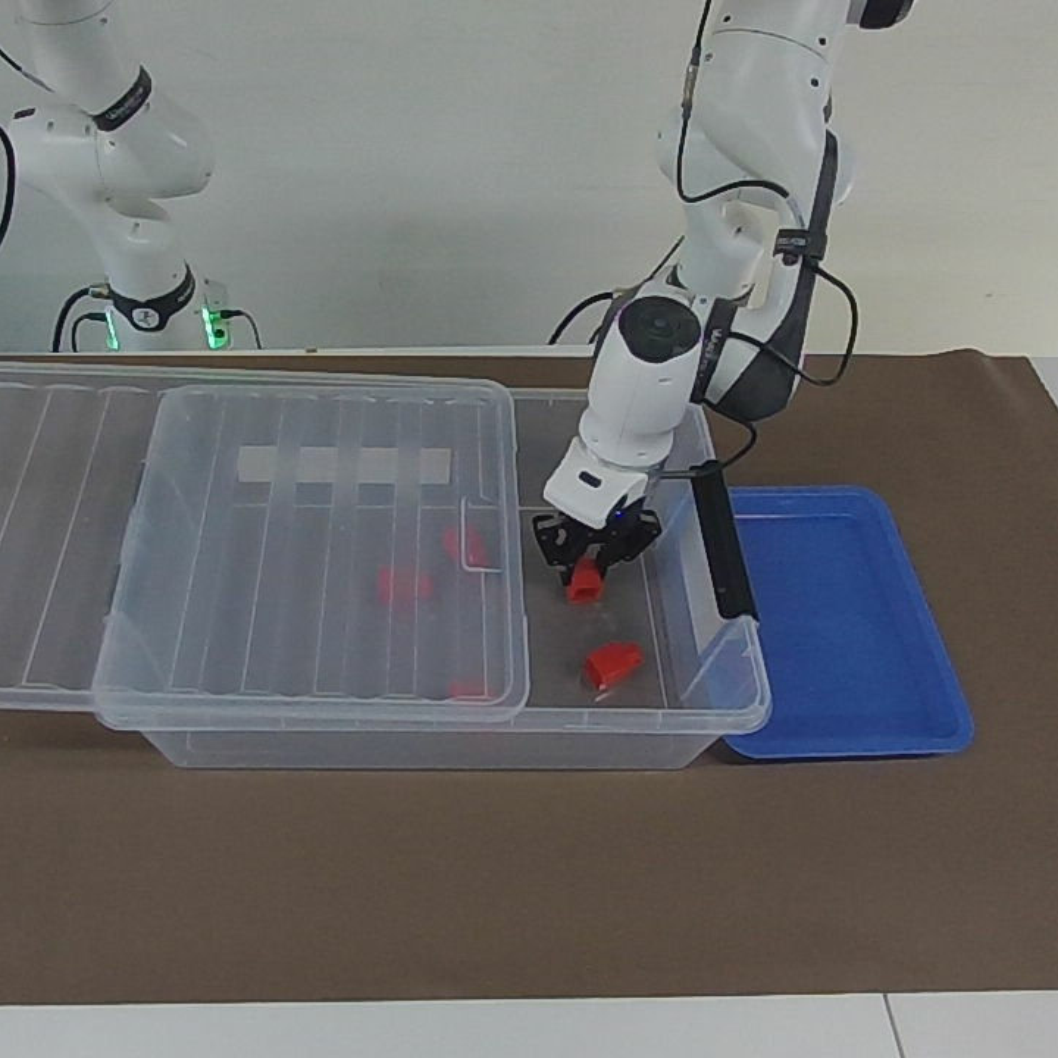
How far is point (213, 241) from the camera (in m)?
1.83
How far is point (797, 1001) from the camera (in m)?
0.79
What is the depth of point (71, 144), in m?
1.08
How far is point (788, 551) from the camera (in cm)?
106.2
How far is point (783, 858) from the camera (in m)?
0.86
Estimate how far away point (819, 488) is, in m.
1.09
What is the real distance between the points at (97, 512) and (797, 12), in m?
0.75
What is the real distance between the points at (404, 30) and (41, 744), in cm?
125.1
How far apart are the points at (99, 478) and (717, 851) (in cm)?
69.9
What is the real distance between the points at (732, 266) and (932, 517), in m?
0.42
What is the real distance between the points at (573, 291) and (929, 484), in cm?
99.1
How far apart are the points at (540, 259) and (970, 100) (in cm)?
82.1
